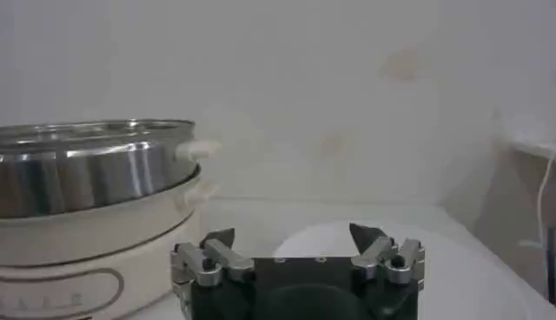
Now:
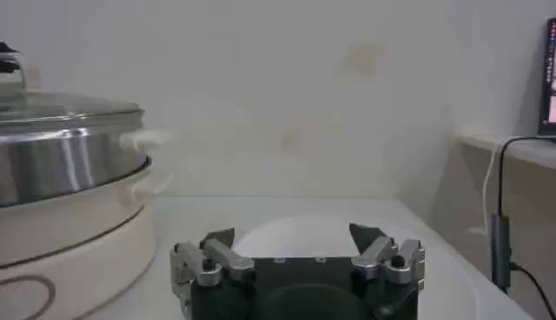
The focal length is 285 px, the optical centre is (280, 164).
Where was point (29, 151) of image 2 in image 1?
[102, 163]
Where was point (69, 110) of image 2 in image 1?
[133, 126]
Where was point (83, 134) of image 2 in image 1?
[145, 147]
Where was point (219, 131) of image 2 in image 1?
[259, 138]
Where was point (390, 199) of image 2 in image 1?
[432, 207]
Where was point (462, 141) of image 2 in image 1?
[514, 148]
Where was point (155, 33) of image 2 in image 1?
[202, 48]
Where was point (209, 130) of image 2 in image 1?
[250, 138]
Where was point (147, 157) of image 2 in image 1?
[197, 166]
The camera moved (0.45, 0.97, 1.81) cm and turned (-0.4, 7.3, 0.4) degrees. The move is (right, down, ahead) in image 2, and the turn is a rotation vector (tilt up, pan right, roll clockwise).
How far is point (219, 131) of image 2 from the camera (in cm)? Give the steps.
Same point in image 1: (259, 138)
Lens distortion: small
Corrected for the turn = (259, 138) rotated by (0.4, -7.3, -0.4) degrees = (222, 136)
Disparity in y = 136 − 131 = 5 px, too small to triangulate
Depth ≈ 66.0 cm
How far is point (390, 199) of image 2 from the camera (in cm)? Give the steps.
Same point in image 1: (432, 207)
Lens distortion: small
Corrected for the turn = (432, 207) rotated by (0.4, -7.3, -0.4) degrees = (388, 202)
Disparity in y = 202 − 199 = 3 px, too small to triangulate
Depth ≈ 68.3 cm
